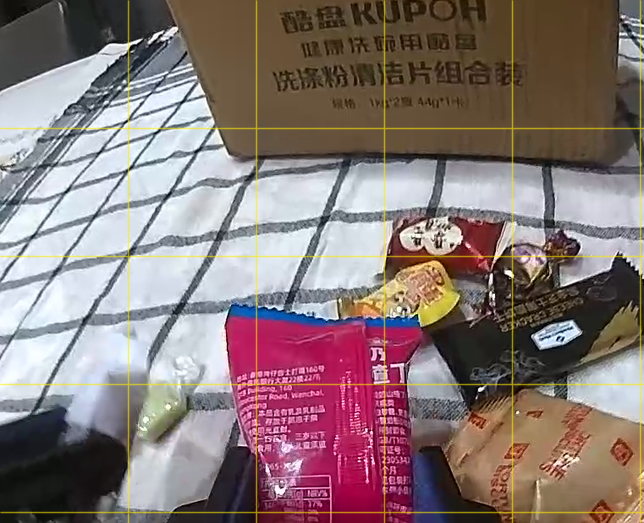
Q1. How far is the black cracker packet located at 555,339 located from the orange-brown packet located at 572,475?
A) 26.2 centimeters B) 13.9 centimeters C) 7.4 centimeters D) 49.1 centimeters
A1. C) 7.4 centimeters

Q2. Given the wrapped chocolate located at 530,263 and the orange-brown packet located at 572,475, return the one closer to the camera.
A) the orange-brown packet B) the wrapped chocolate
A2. A) the orange-brown packet

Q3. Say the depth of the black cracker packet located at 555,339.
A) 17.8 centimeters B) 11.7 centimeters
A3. A) 17.8 centimeters

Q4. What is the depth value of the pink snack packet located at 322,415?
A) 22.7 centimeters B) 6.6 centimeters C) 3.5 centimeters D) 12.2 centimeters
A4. D) 12.2 centimeters

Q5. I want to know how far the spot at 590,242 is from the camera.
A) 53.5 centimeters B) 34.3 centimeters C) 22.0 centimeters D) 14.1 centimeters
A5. C) 22.0 centimeters

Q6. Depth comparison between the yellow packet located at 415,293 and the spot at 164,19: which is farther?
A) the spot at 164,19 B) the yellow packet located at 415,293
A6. A) the spot at 164,19

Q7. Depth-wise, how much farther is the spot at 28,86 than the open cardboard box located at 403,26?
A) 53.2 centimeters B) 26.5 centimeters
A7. A) 53.2 centimeters

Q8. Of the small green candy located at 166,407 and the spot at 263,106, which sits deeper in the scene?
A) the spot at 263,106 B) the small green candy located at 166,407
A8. A) the spot at 263,106

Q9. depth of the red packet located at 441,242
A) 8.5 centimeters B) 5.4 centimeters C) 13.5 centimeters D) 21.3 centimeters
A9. D) 21.3 centimeters

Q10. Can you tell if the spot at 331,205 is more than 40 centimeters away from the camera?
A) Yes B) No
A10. B) No

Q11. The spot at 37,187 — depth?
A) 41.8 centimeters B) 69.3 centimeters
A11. A) 41.8 centimeters

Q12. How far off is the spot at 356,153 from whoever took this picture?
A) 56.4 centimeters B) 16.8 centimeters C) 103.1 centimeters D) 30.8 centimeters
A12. D) 30.8 centimeters

